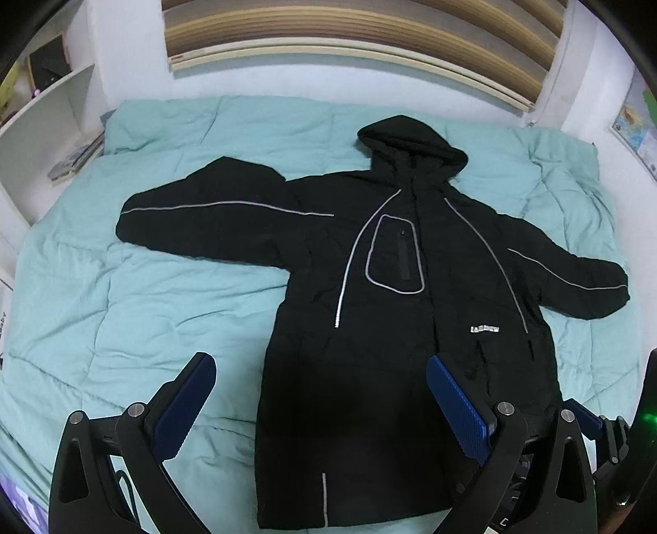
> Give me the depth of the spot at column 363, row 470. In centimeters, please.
23.1cm
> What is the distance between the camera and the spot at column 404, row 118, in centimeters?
56.9cm
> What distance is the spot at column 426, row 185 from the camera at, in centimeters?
51.4cm
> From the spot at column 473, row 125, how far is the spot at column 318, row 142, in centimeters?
53.2cm
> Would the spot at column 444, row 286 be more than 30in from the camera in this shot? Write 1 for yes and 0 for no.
0
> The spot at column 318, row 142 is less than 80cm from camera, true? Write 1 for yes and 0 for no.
1
